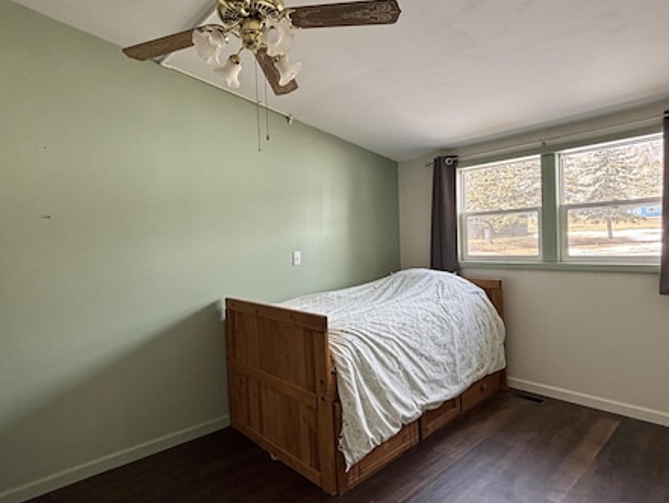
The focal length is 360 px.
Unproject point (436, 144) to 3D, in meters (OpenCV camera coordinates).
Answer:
(0.95, -1.01, 3.55)

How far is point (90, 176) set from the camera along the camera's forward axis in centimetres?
203

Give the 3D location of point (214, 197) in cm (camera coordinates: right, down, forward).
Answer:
(-88, -38, 258)

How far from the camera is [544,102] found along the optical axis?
263cm

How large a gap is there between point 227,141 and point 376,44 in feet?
4.05

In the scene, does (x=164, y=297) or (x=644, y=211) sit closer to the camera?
(x=164, y=297)

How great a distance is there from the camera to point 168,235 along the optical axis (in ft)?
7.70

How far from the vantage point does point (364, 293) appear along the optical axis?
3136mm

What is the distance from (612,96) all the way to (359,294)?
2.20 metres

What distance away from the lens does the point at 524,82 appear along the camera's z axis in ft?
7.81

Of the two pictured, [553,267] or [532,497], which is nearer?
[532,497]

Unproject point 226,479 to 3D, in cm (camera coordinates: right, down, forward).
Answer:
(-61, 127, 198)

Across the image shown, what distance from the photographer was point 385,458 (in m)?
2.10

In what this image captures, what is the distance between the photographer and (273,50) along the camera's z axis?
1.33 metres

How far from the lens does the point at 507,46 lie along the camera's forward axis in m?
2.02

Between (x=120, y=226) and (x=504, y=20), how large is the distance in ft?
7.73

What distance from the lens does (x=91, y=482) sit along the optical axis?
1.94 meters

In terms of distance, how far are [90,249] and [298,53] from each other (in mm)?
1673

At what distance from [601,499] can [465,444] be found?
0.69m

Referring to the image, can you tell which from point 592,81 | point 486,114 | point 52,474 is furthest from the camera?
point 486,114

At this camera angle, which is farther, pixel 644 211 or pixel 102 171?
pixel 644 211

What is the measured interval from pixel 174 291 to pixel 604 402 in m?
3.23

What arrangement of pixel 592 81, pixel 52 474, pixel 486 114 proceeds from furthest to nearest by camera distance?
1. pixel 486 114
2. pixel 592 81
3. pixel 52 474
